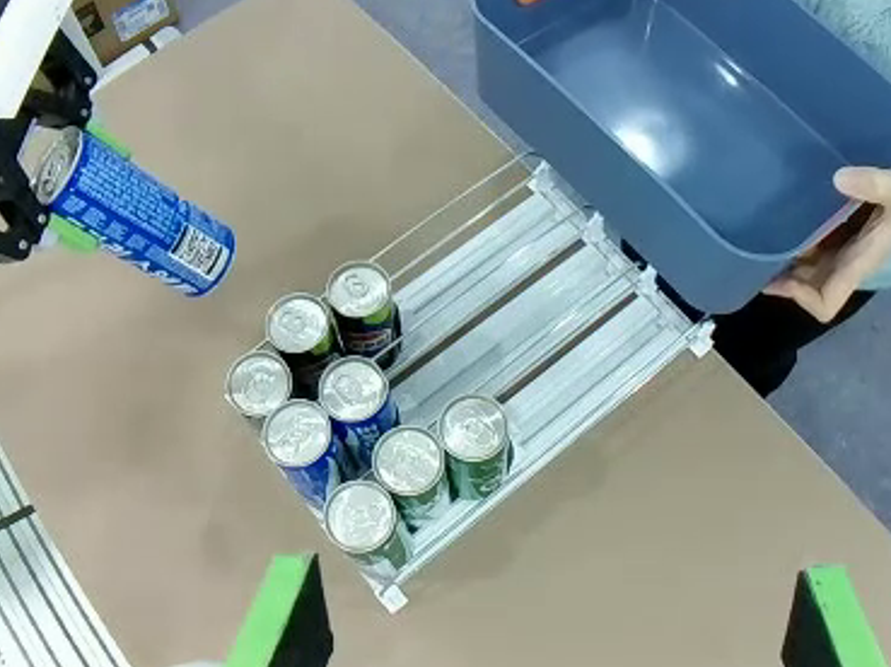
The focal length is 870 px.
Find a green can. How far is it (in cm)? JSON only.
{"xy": [474, 426], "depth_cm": 62.0}
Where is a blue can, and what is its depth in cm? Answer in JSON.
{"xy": [92, 184], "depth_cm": 42.2}
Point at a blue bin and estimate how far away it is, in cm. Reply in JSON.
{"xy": [682, 93], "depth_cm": 67.2}
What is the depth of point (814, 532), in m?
0.739
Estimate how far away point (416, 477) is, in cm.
60.4
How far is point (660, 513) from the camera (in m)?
0.741
